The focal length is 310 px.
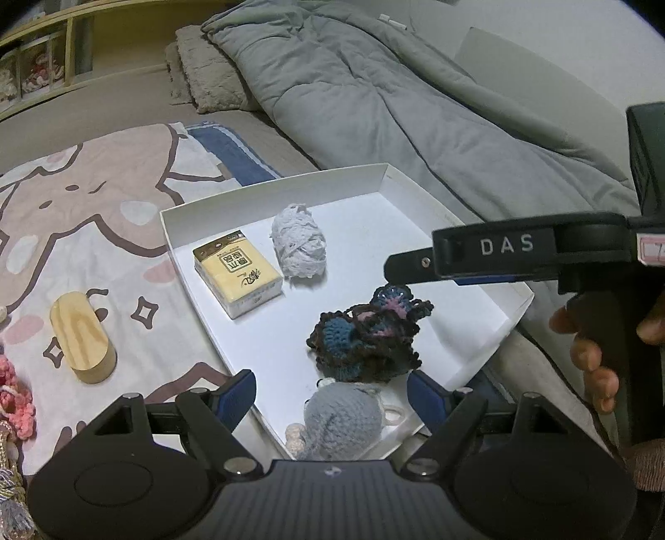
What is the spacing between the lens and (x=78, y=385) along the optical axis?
18.3cm

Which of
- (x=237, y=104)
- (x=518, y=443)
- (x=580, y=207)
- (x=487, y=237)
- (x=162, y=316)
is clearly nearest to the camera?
(x=518, y=443)

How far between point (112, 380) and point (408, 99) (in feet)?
1.960

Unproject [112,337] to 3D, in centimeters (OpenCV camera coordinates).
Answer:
(-19.2, 2.9, 22.1)

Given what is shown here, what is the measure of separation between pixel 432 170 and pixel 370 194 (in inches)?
4.00

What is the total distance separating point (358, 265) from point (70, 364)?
0.299 m

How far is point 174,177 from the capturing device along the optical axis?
0.362 metres

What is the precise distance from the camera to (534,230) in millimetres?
95

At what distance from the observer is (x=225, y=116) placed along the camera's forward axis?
0.593 m

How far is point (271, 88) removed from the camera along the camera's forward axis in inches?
20.34

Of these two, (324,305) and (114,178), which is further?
(114,178)

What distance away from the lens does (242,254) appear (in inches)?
10.70

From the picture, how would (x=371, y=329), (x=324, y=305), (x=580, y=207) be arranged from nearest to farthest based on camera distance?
(x=371, y=329) → (x=324, y=305) → (x=580, y=207)

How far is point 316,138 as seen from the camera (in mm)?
483

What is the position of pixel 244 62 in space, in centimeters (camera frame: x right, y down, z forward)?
(-19.8, -54.3, 52.1)

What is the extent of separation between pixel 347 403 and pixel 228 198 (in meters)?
0.233

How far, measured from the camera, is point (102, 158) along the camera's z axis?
13.91 inches

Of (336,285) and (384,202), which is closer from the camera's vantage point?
(336,285)

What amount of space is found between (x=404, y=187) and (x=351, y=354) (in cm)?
29.3

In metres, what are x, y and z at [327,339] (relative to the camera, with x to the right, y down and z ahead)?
(-0.004, 0.025, 0.222)

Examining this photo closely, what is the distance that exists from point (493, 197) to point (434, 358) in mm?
234

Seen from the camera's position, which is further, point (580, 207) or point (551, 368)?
point (580, 207)

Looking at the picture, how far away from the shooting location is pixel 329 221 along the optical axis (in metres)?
0.372
